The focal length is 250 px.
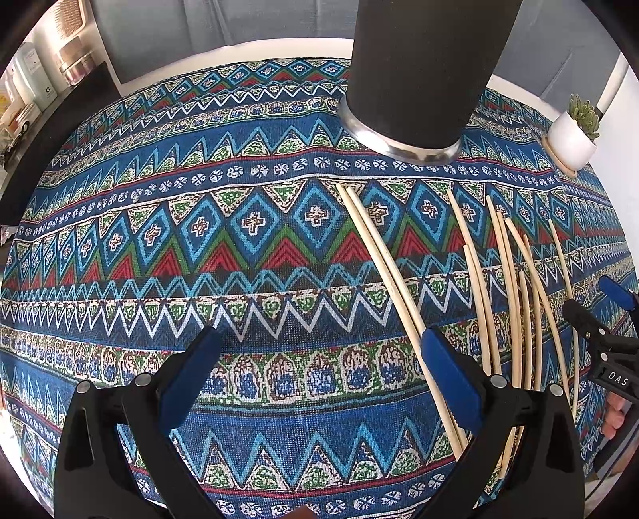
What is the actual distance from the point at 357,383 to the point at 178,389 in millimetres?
80

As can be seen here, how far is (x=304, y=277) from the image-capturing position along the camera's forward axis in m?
0.128

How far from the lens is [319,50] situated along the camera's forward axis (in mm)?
295

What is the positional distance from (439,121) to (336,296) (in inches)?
5.46

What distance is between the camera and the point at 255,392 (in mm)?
104

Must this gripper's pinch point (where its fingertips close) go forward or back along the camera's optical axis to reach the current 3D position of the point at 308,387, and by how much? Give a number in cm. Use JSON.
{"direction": "back", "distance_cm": 2.4}

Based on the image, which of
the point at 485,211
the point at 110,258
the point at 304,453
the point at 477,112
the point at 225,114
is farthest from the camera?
the point at 477,112

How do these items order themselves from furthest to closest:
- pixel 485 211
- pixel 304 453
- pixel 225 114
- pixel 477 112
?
pixel 477 112, pixel 225 114, pixel 485 211, pixel 304 453

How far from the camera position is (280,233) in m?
0.138

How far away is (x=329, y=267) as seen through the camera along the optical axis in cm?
13.1

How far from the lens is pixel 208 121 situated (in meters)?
0.182

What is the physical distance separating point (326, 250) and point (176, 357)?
3.63 inches

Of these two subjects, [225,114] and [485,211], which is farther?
[225,114]

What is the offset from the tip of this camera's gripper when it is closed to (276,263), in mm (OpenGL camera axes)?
(-22, 33, -1)

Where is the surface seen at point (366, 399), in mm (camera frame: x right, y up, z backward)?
(24, -67, -105)

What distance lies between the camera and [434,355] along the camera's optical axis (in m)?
0.093

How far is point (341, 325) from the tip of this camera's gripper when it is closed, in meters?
0.016

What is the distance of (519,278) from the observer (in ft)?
0.433

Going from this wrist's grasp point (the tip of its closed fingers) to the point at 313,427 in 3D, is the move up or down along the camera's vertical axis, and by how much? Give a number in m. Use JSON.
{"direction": "down", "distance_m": 0.046}

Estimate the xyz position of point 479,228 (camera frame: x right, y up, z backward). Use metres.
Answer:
(0.114, 0.022, -0.146)

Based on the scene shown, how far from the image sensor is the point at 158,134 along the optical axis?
0.178 metres

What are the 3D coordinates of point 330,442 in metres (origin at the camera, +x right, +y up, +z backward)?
(0.006, -0.089, -0.096)

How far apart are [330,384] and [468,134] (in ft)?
0.820

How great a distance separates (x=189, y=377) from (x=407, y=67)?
0.628 ft

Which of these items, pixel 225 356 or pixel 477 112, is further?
pixel 477 112

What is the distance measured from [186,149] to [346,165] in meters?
0.130

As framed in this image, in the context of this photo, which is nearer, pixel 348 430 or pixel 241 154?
pixel 348 430
